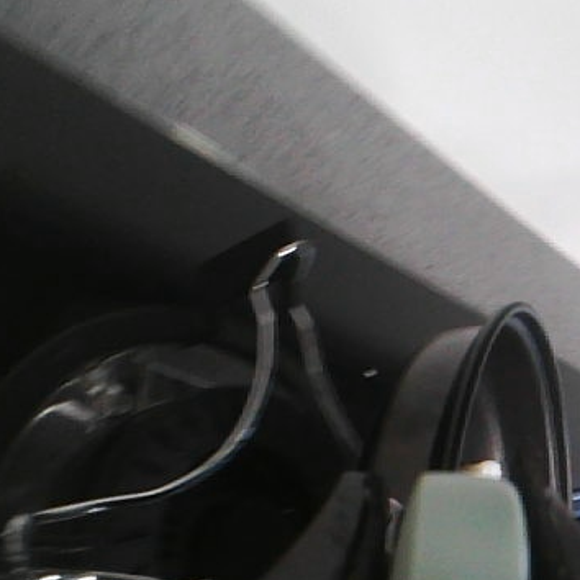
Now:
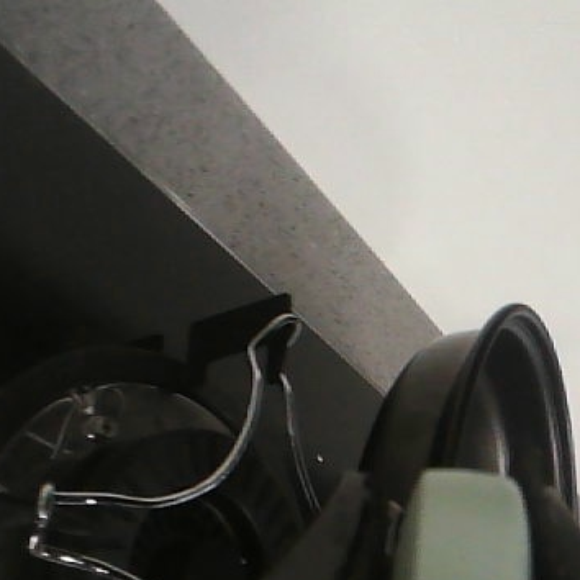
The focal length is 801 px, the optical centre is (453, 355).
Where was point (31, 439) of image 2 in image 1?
[37, 437]
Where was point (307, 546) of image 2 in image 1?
on the gripper
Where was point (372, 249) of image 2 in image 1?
[402, 123]
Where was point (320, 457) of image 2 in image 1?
[368, 373]
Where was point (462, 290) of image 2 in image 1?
[510, 150]
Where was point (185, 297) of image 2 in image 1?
[191, 233]
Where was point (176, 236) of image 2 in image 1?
[166, 166]
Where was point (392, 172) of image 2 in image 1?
[404, 33]
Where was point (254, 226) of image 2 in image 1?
[258, 131]
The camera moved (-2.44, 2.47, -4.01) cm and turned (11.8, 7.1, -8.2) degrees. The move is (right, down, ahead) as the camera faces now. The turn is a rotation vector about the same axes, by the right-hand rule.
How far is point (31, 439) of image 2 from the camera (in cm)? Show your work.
Match in image 1: (37, 437)
Lens distortion: small
Without the rotation = (37, 437) rotated by (-11.8, -7.1, 8.2) degrees = (-139, 547)
Shift in x = -139 - 31 = -170 px
Pixels from centre = -139 - 453 = -592 px
Depth = (focal length * move right - pixels from centre * move ahead) / shift = (801 * (-2.44) - (-592) * (-4.01)) / (-170) = (-1954.44 - 2373.92) / (-170) = -4328.36 / (-170) = 25.5 cm
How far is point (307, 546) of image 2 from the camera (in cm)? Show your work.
Match in image 1: it moves with the camera, so can't triangulate
Depth ~ 9.8 cm
